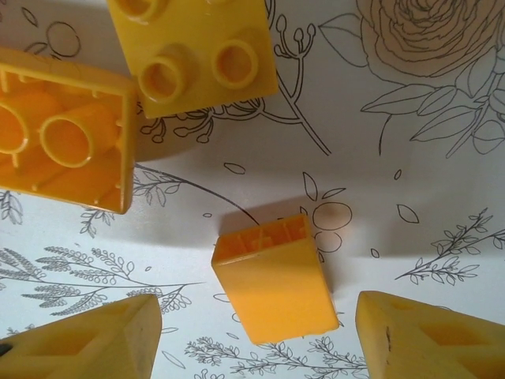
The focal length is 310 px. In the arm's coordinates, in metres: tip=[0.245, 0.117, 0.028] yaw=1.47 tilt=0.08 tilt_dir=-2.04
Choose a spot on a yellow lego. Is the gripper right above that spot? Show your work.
Yellow lego: pixel (197, 54)
Spot straight below the gripper: (259, 292)
Gap right in the image ≈ -0.012 m
Gap up in the image ≈ 0.070 m
Image right, in the arm's axes = (cos(yaw), sin(yaw)) = (cos(1.47), sin(1.47)) = (0.101, 0.995)
Image up, in the arm's axes = (-sin(yaw), cos(yaw)) = (-0.995, 0.101)
Move = gap right × image right + gap up × image up = -0.012 × (0.101, 0.995) + 0.070 × (-0.995, 0.101) = (-0.071, -0.005) m
Goal = tip + move = (0.245, 0.117) + (-0.071, -0.005) = (0.174, 0.112) m
Length of the move = √((-0.071)² + (-0.005)²) = 0.071 m
Lined up (within 0.02 m)? 0.071 ≥ 0.02, so no
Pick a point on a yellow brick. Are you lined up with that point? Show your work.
Yellow brick: pixel (265, 264)
Spot straight below the gripper: (259, 292)
Gap right in the image ≈ 0.002 m
Gap up in the image ≈ 0.011 m
Image right, in the arm's axes = (cos(yaw), sin(yaw)) = (cos(1.47), sin(1.47)) = (0.101, 0.995)
Image up, in the arm's axes = (-sin(yaw), cos(yaw)) = (-0.995, 0.101)
Move = gap right × image right + gap up × image up = 0.002 × (0.101, 0.995) + 0.011 × (-0.995, 0.101) = (-0.011, 0.003) m
Goal = tip + move = (0.245, 0.117) + (-0.011, 0.003) = (0.234, 0.120) m
Length of the move = √((-0.011)² + 0.003²) = 0.011 m
Lined up (within 0.02 m)? 0.011 < 0.02, so yes
